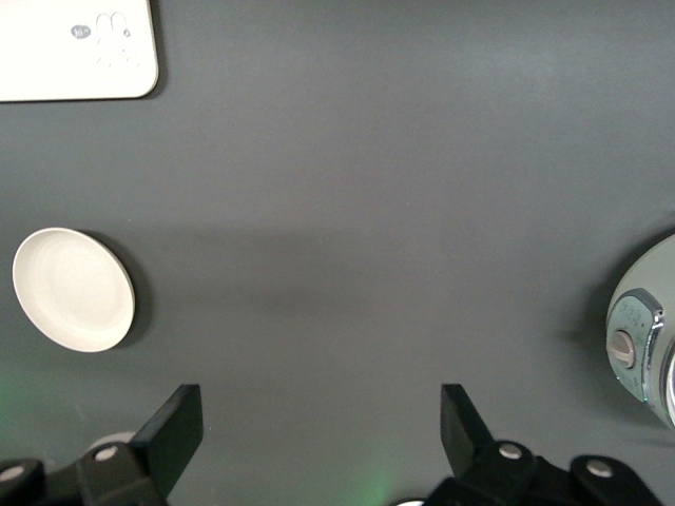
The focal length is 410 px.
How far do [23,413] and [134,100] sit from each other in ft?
2.028

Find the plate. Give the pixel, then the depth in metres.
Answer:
[72,288], 0.627 metres

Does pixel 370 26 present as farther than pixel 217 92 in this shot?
No

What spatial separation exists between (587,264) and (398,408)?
0.324m

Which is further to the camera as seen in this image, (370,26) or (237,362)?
(237,362)

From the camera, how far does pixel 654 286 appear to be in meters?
0.438

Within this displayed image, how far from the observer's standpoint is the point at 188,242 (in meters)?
0.575

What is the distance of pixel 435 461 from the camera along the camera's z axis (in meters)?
0.619

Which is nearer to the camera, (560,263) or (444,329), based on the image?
(560,263)

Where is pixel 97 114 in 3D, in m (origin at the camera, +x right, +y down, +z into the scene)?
(-0.324, -0.188, 0.540)

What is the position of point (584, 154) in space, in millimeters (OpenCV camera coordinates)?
(277, -114, 458)

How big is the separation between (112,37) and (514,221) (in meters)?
0.546

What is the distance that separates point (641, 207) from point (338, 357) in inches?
16.71

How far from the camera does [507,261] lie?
509mm

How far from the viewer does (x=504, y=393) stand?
566 millimetres

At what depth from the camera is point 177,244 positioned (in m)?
0.579

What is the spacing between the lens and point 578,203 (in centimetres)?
47.5

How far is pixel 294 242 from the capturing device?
54.8cm
